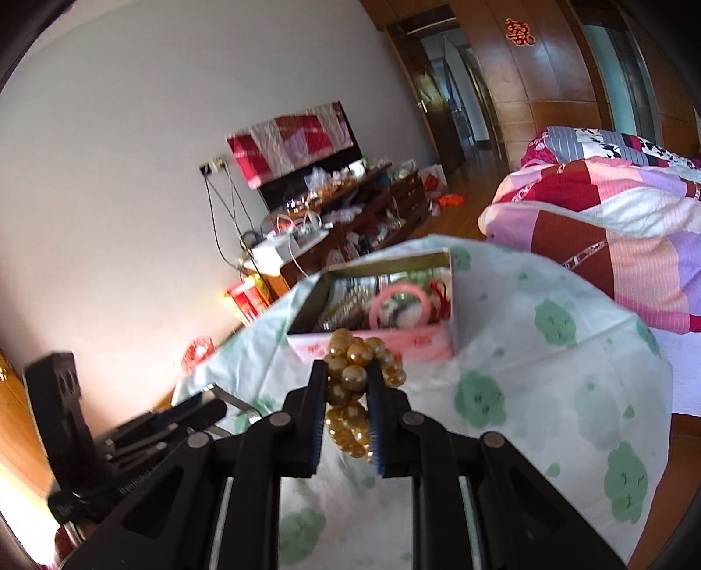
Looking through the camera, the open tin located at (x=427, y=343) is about 9.9 in away.
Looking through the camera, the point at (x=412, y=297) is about 13.0 in away.
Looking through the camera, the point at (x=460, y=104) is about 120.2 in away.
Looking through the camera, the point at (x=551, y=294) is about 9.5 in away.
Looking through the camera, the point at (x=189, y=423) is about 6.0 in away.
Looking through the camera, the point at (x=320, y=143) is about 62.1 in away.
